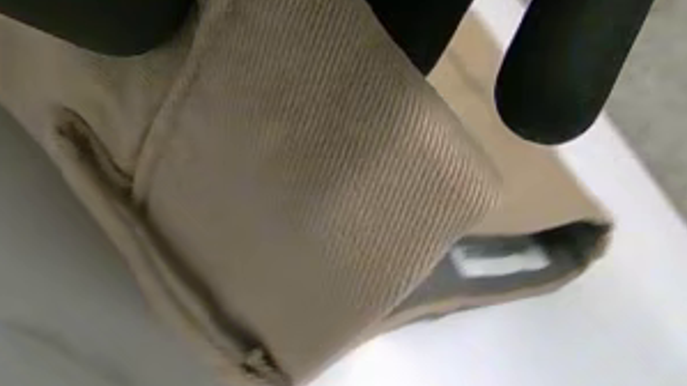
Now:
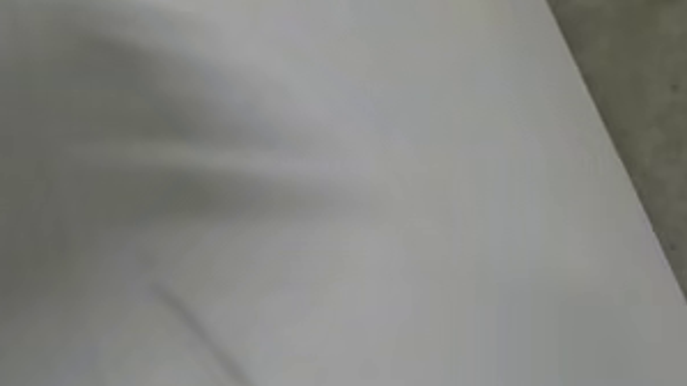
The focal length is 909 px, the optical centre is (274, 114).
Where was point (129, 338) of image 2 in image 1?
out of view
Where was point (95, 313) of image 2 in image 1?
out of view
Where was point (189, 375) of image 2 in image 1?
out of view
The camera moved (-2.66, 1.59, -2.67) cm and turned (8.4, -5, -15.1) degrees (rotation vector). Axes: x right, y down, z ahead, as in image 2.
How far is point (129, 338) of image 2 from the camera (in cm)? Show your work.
Match in image 1: out of view, so can't triangulate
Estimated depth ≈ 20.2 cm
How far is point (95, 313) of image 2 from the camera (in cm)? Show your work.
Match in image 1: out of view, so can't triangulate
Estimated depth ≈ 19.9 cm
